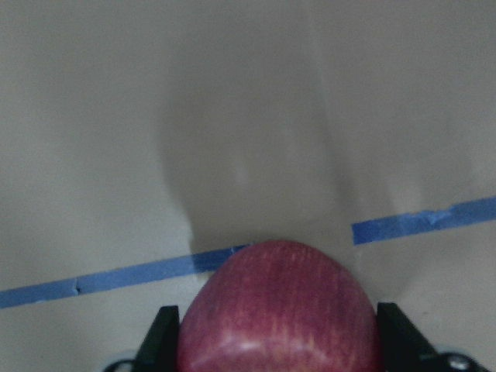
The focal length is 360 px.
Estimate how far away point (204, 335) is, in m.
0.116
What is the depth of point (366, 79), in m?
0.127
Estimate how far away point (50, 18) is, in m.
0.133
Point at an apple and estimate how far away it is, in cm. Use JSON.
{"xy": [281, 309], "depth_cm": 11.1}
